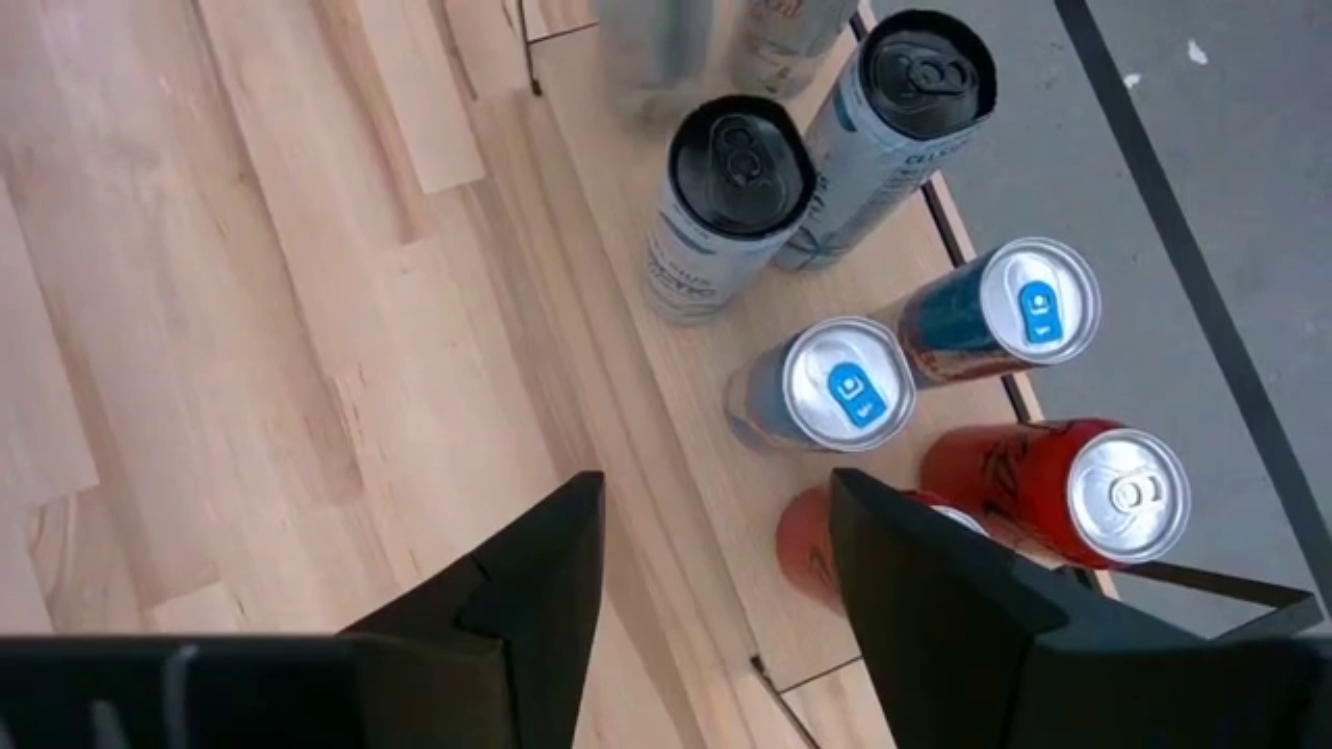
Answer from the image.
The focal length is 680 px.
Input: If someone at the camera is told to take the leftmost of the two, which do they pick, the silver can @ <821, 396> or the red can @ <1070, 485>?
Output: The silver can
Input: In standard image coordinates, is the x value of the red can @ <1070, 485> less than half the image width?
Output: No
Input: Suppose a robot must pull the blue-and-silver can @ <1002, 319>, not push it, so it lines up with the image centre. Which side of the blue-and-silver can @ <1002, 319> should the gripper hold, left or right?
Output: Left
